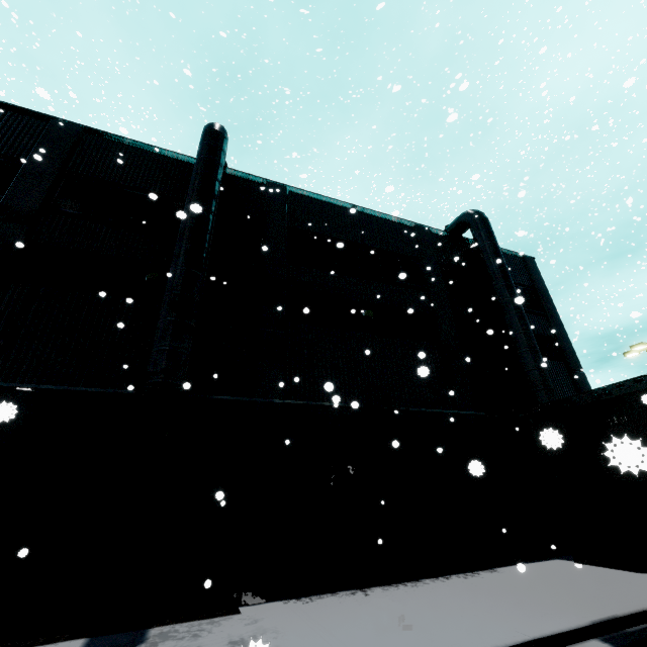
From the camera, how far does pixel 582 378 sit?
54.0 feet

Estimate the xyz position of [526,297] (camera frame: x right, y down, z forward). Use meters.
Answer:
(11.63, -1.48, 18.56)

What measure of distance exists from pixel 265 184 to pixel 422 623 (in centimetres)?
1547

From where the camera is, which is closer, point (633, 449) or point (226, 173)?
point (633, 449)

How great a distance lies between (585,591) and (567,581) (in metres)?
1.00

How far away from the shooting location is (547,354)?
16656 mm

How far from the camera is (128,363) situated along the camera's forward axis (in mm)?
9281

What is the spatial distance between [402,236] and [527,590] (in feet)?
46.5

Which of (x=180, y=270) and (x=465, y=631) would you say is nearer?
(x=465, y=631)

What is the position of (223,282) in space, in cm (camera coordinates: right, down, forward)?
(-358, -147, 1162)

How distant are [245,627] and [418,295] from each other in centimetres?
1283

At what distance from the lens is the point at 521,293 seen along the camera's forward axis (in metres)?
18.6

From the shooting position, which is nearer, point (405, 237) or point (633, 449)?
point (633, 449)

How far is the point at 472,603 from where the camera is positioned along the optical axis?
7.12 metres

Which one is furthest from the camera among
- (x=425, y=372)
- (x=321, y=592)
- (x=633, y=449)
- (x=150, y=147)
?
(x=150, y=147)

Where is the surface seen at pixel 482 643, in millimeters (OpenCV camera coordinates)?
(2515, 5053, 5109)

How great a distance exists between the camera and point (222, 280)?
1166 centimetres

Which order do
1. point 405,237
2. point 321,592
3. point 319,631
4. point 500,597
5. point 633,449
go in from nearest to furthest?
point 633,449
point 319,631
point 500,597
point 321,592
point 405,237

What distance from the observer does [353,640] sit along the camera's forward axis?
18.1 ft

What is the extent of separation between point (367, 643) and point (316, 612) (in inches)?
80.1

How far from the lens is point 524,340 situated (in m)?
13.6

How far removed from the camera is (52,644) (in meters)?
5.93

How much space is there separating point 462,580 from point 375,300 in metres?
9.66
